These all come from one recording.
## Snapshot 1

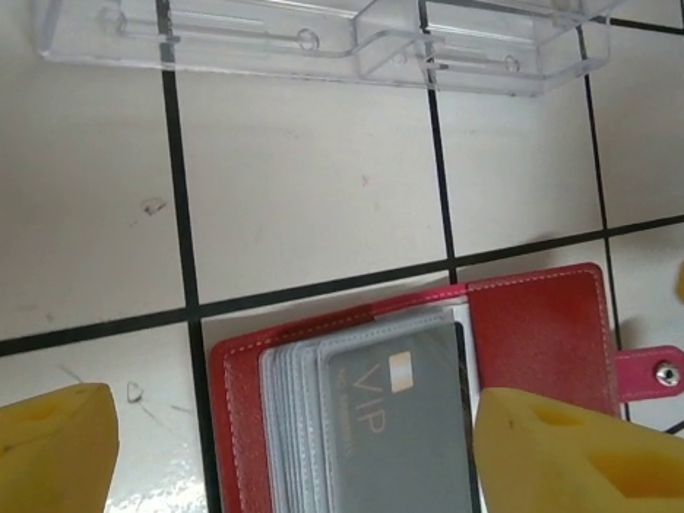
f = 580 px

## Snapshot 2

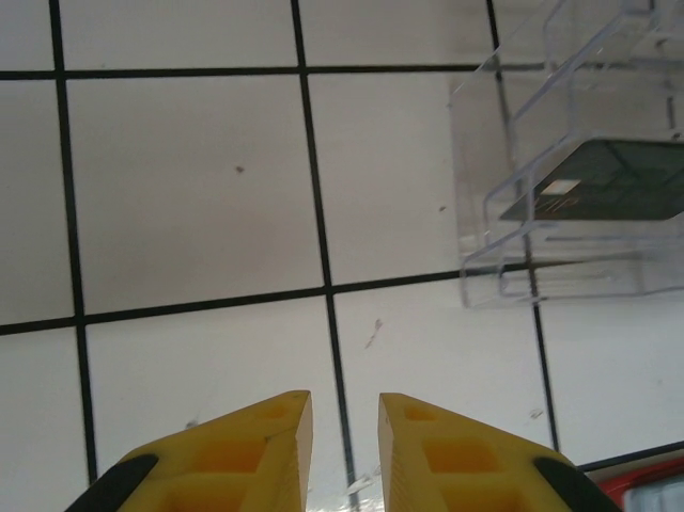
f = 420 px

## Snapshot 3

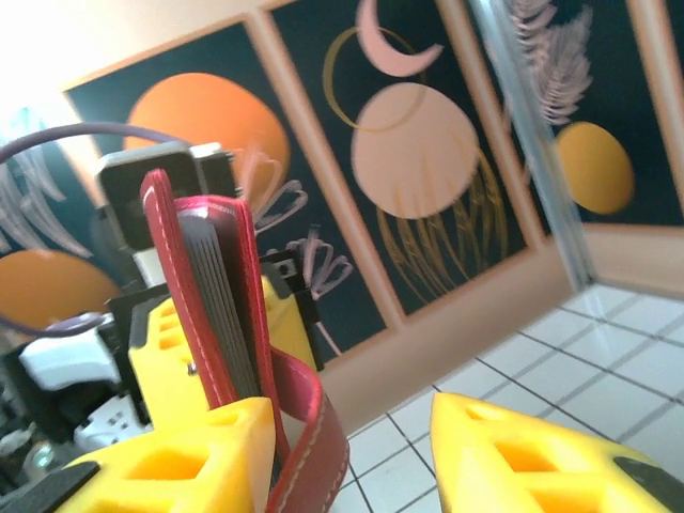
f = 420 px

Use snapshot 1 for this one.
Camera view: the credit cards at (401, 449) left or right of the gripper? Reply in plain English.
Easy: right.
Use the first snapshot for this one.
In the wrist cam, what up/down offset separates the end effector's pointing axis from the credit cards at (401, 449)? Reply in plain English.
Nudge it 2.9 inches down.
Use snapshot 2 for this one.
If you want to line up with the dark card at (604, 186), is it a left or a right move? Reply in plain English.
For the dark card at (604, 186), it's right.
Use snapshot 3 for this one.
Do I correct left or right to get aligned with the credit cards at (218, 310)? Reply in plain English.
Left, judging by the image.
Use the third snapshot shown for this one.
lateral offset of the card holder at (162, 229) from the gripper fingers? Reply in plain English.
Just about 1.6 inches to the left.
